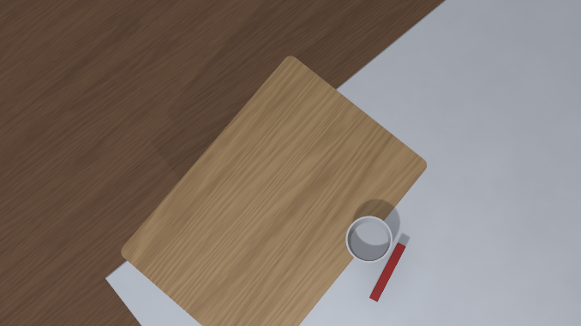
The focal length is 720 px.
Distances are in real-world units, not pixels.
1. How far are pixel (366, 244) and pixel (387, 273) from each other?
roughly 54 millimeters
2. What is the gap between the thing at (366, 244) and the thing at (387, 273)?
roughly 5 millimeters
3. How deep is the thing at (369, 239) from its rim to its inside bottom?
roughly 49 millimeters
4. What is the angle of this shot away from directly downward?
roughly 11°
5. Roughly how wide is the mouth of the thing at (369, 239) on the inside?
roughly 55 millimeters
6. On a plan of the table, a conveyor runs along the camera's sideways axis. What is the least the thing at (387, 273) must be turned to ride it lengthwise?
roughly 61°
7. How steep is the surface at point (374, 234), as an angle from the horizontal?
roughly 0°
